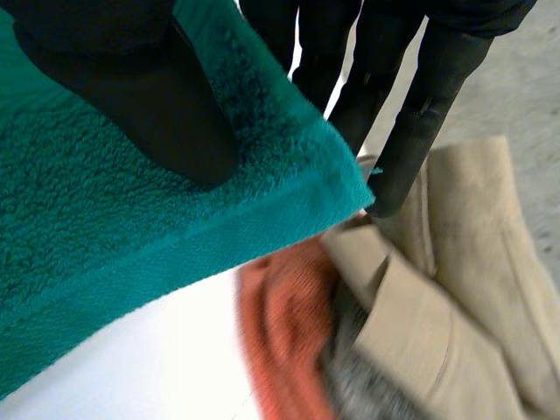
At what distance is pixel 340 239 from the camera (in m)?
0.16

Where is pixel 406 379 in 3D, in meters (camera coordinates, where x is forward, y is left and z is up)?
(0.130, -0.049, -0.065)

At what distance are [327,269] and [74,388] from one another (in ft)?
0.43

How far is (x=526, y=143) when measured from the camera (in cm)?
46.3

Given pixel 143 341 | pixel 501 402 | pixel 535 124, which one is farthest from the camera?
pixel 535 124

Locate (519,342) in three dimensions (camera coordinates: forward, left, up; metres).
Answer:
(0.133, -0.094, -0.053)

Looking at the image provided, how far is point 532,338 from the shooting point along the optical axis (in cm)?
13.1

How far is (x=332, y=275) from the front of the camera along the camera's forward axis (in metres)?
0.20

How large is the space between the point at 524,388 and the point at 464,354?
29 mm

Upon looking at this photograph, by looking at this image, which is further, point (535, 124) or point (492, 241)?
point (535, 124)

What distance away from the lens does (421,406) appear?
0.13 m

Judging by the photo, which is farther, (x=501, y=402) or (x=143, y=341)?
(x=143, y=341)

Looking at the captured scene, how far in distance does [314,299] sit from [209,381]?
0.242 feet

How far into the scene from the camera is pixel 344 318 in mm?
178

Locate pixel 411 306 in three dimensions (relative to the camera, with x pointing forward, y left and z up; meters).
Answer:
(0.137, -0.054, -0.040)

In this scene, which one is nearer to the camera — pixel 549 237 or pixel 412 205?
pixel 412 205

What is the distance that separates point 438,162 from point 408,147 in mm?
38

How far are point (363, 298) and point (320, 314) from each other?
0.126 feet

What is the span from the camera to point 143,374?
6.23 inches

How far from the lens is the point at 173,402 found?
0.17m

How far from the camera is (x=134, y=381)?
0.15 meters

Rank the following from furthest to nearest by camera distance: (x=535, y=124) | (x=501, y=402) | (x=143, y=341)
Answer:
(x=535, y=124)
(x=143, y=341)
(x=501, y=402)
